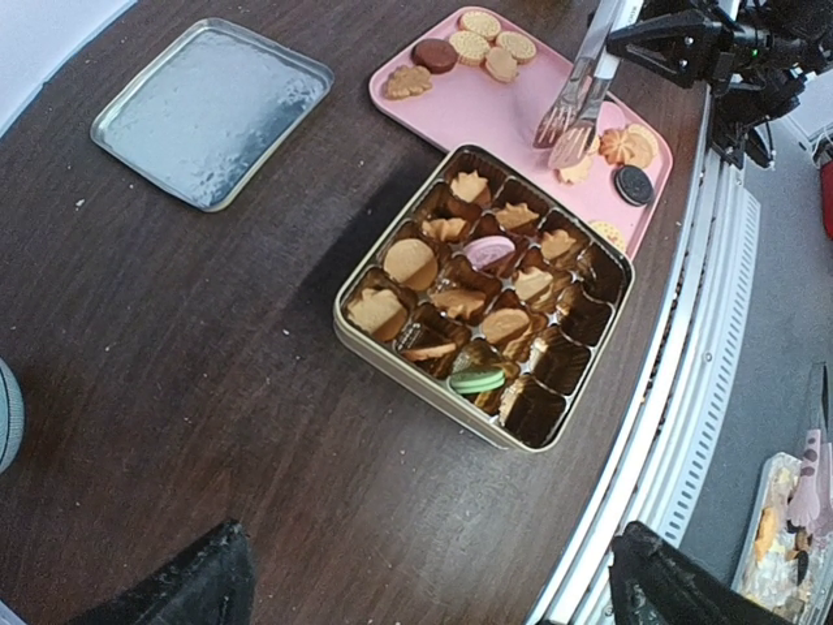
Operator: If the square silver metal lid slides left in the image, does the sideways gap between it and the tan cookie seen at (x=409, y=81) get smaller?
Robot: no
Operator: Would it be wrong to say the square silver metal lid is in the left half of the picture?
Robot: no
